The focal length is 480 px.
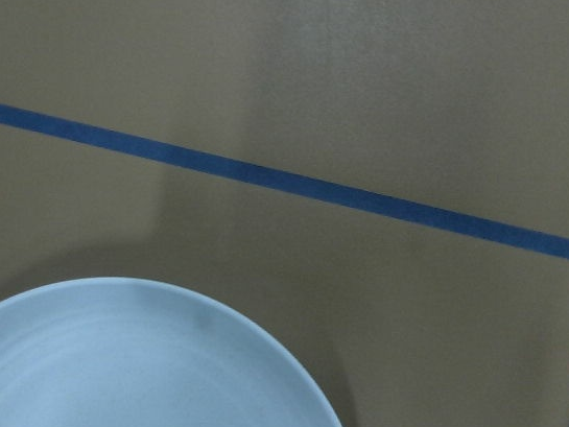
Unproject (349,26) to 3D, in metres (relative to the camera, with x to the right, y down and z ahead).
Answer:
(0.034, -0.097, 0.251)

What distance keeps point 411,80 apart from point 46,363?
0.758 ft

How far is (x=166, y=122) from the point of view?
0.247 metres

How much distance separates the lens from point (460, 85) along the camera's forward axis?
250 millimetres

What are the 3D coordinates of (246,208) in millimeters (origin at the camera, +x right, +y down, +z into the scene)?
(-19, -3, 245)

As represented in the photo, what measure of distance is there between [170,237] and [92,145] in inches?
2.48

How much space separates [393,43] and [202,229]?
137 mm

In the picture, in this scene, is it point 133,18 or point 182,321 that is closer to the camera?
point 182,321

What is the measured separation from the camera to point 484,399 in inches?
9.52

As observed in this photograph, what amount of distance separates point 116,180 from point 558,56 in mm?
236

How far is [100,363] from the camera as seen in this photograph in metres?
0.236

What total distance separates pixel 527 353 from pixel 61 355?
0.229 m

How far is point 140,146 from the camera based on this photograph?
24.6 cm

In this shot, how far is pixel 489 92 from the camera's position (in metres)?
0.250

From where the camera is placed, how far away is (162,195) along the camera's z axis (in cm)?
24.5

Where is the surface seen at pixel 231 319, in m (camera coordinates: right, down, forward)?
(-0.024, 0.048, 0.220)

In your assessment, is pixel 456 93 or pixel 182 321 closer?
pixel 182 321

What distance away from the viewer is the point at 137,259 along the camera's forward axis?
9.61 inches

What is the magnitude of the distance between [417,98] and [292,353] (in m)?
0.144

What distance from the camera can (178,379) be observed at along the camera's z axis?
23.8cm
